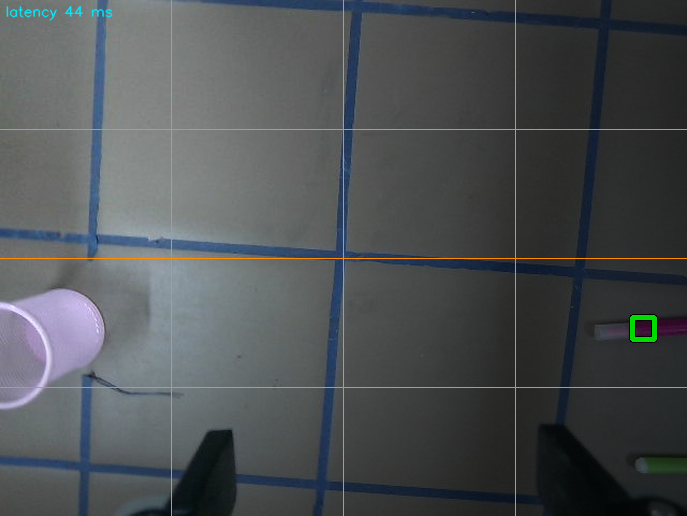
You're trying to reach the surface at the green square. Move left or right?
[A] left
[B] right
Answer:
B
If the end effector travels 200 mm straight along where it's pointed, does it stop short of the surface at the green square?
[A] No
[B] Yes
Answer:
B
